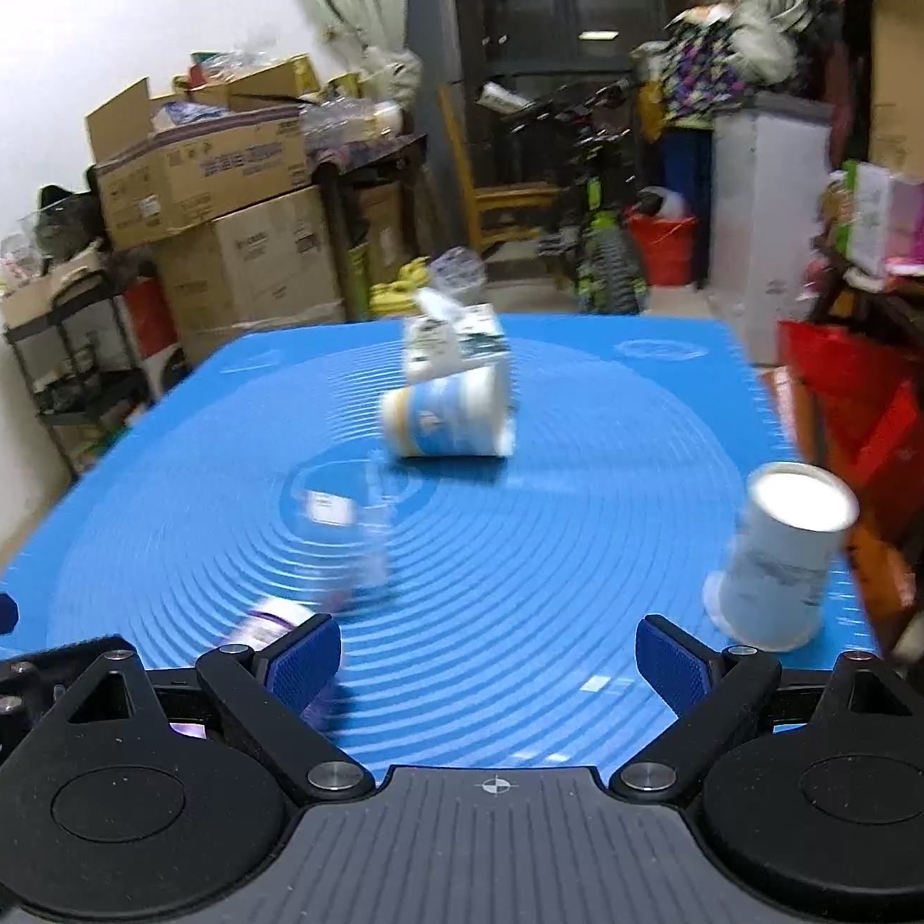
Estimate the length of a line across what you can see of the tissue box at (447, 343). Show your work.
Real size: about 9.1 cm
Edge pixels: (403, 347), (506, 339)
Apparent size = sqrt((506 - 403)^2 + (347 - 339)^2) = 103 px
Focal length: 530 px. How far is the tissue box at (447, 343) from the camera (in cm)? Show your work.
Distance from the camera = focal length * real size / apparent size = 530 * 9.1 / 103 = 46.8 cm
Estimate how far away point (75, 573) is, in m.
0.333
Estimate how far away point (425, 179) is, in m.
1.833
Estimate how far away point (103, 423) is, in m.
0.997
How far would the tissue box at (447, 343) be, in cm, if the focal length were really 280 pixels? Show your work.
Distance from the camera = focal length * real size / apparent size = 280 * 9.1 / 103 = 24.7 cm
